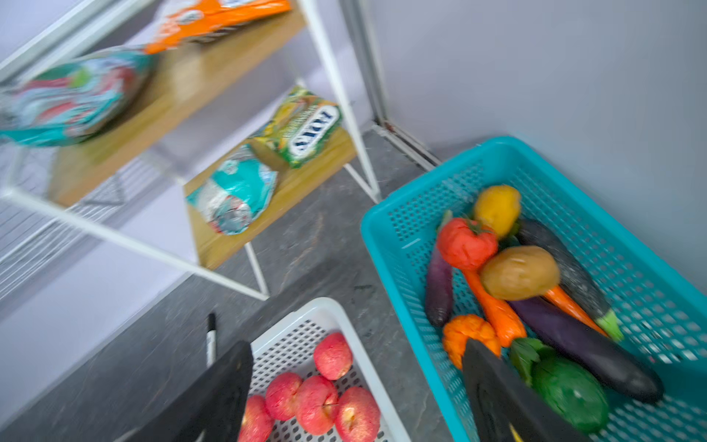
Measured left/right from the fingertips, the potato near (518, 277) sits 0.198 m right.
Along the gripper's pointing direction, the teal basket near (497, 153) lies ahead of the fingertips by 0.308 m.
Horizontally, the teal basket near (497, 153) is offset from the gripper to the right.
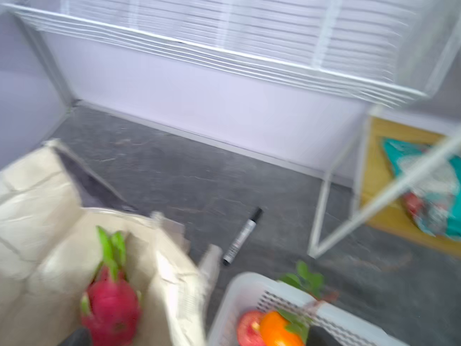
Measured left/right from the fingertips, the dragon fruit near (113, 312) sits 0.123 m left.
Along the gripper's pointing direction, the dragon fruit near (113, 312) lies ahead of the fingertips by 0.191 m.
